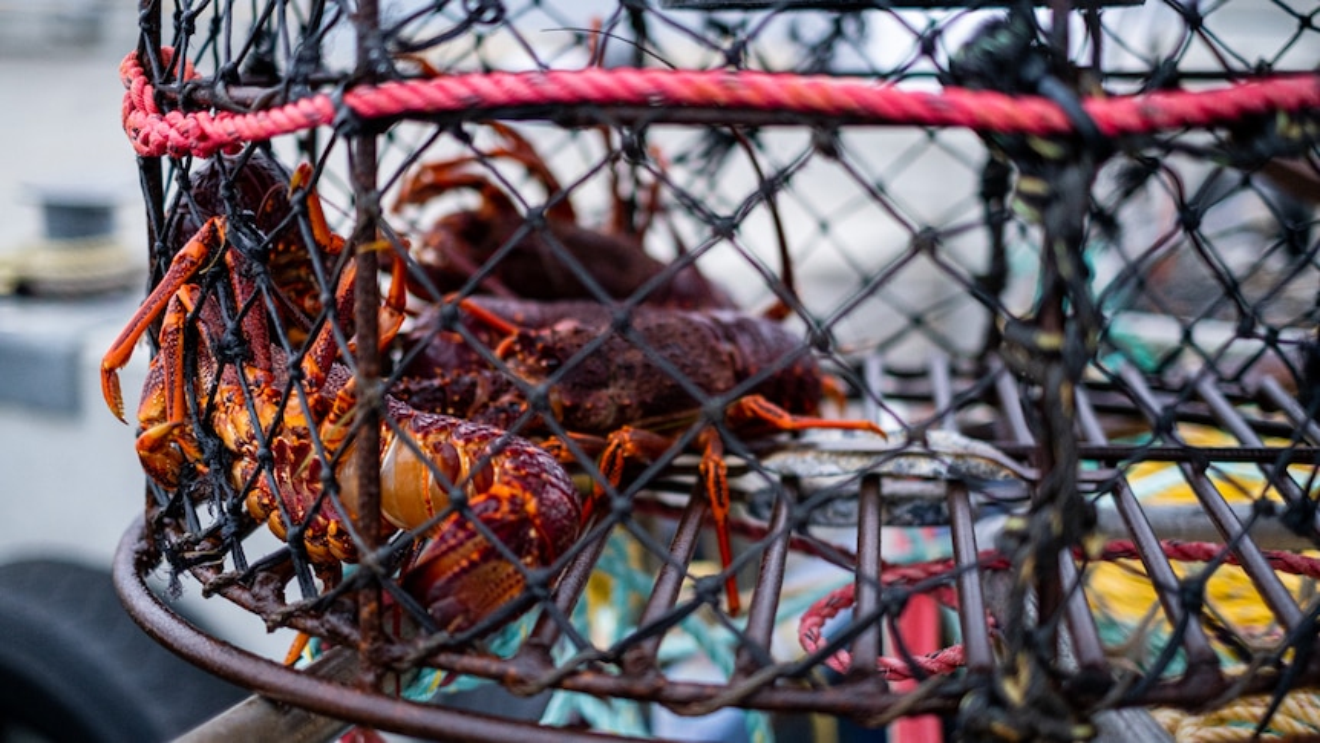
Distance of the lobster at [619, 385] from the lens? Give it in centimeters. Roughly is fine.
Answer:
87 centimeters
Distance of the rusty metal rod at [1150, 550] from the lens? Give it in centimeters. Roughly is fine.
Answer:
67 centimeters
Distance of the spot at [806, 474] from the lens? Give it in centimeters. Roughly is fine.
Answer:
82 centimeters
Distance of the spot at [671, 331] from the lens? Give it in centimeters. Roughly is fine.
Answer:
91 centimeters
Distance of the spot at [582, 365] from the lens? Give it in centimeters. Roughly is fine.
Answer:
87 centimeters
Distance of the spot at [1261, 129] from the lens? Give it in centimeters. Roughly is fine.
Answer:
54 centimeters
